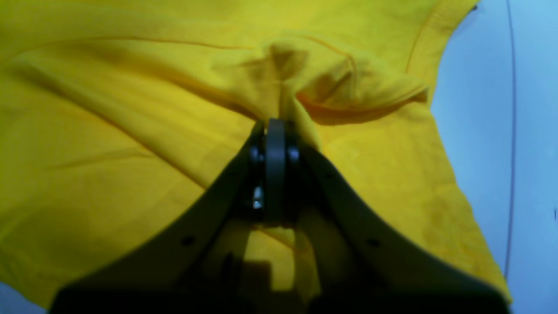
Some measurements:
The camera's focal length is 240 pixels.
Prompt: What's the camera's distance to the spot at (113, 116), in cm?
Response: About 13.4 centimeters.

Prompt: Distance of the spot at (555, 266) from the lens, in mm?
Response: The spot at (555, 266) sits about 153 millimeters away.

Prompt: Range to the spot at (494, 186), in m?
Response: Approximately 0.163 meters.

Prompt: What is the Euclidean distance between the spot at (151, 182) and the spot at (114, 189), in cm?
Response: It's about 1.8 centimeters.

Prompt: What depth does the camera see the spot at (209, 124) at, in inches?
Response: Somewhere near 5.5 inches.

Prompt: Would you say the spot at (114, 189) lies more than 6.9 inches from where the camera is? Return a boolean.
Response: false

